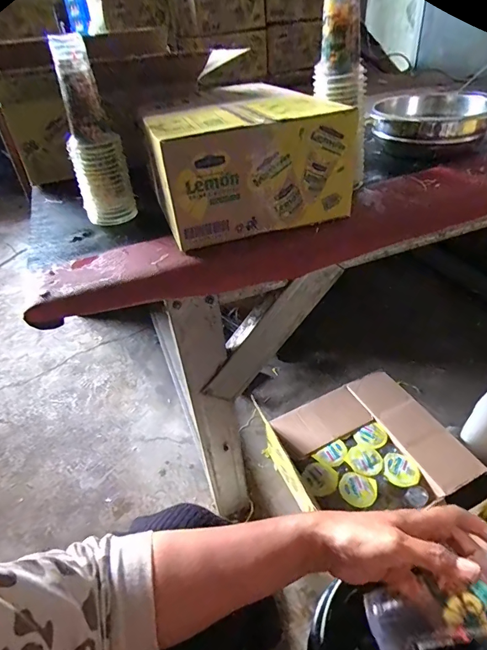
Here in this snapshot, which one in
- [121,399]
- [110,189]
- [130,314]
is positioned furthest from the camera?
[130,314]

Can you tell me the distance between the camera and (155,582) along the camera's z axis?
0.32 metres

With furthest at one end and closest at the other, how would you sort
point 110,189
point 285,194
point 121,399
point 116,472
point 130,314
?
point 130,314, point 121,399, point 116,472, point 110,189, point 285,194

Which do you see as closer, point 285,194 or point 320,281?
point 285,194

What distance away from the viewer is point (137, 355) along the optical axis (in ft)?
4.38

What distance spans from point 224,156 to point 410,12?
220.6 cm

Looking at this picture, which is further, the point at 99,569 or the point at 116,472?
the point at 116,472

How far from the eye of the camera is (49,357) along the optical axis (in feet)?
4.36

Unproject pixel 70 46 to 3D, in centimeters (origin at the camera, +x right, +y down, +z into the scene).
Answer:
(-21.3, -34.2, 47.0)

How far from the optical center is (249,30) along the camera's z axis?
121.6 centimetres

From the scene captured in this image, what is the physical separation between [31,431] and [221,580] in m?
0.97

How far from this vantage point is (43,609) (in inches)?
9.82

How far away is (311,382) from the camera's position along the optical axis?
1.18 meters

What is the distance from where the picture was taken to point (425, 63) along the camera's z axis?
1489 mm

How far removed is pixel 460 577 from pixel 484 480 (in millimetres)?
605

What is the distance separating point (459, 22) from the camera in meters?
1.31

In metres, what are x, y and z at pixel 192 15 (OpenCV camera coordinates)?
(-0.158, -0.956, 1.183)

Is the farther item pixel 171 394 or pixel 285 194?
pixel 171 394

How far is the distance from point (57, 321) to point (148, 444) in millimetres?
693

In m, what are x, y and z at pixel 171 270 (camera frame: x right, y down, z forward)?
(-0.089, -0.067, 0.474)

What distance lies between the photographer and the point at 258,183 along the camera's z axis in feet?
1.50

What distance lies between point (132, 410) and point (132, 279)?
767mm

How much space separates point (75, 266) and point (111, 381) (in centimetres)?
81.4
